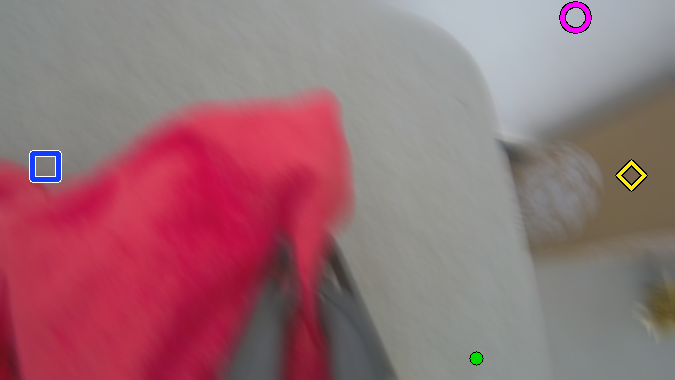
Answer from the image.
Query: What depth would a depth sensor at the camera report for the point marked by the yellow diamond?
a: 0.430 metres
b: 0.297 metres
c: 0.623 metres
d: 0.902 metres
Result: c
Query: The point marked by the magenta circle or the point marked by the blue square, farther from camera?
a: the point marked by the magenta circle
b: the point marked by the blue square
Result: a
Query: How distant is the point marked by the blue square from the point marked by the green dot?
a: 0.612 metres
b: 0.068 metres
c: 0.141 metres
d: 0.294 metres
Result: d
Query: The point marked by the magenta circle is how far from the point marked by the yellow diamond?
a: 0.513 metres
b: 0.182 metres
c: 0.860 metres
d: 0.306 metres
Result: d
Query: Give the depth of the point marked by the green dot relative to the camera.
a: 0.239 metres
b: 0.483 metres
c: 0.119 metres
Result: a
